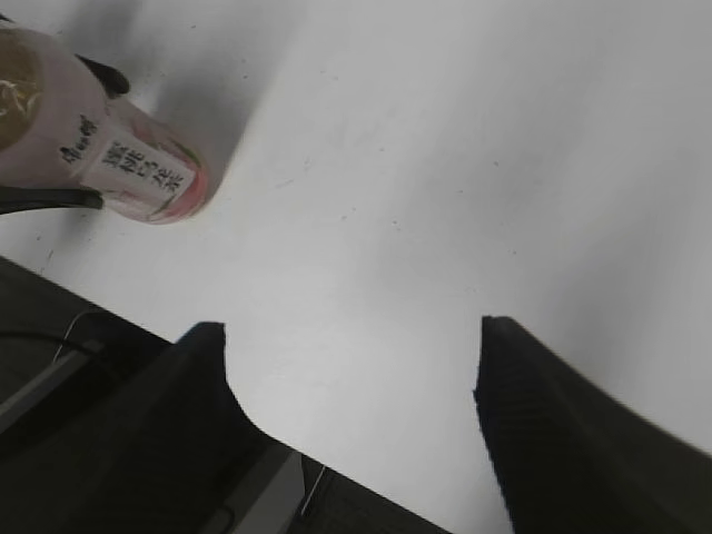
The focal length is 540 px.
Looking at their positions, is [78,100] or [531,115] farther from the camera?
[531,115]

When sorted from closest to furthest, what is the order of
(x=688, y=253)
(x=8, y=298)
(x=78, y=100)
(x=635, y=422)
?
(x=635, y=422) → (x=78, y=100) → (x=688, y=253) → (x=8, y=298)

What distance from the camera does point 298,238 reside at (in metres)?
0.371

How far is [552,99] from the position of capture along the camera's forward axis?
0.359 metres

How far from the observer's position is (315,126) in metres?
0.374

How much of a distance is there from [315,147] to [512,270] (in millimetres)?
155

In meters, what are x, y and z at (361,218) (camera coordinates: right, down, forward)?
(0.002, -0.019, 0.367)

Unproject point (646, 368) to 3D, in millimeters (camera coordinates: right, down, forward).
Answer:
(180, 76, 343)

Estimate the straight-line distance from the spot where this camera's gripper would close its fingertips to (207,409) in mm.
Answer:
32

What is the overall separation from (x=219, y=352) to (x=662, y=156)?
1.091ft

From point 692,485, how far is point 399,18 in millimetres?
360

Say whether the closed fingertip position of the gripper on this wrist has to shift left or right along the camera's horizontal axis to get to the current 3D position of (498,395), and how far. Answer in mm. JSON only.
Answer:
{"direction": "right", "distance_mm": 28}

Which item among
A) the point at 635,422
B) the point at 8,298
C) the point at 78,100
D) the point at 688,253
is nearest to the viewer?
the point at 635,422

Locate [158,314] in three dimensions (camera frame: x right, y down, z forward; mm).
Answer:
(-139, 47, 379)

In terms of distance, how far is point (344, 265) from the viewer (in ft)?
1.202

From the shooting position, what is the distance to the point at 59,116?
229mm

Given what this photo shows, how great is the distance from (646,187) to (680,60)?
3.33 inches

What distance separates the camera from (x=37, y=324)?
1243 mm

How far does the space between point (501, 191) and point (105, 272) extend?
278mm

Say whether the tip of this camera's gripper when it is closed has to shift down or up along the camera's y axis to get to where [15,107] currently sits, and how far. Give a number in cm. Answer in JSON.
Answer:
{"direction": "up", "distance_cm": 8.0}

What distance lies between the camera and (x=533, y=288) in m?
0.353

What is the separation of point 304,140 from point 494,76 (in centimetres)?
13.4

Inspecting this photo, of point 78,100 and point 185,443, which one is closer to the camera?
point 185,443

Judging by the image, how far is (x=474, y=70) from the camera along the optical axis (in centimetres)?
36.6

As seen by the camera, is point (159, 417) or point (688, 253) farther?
point (688, 253)

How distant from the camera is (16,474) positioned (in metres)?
0.067

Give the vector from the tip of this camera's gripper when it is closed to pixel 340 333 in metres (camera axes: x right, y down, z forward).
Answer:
(-0.011, 0.032, 0.243)
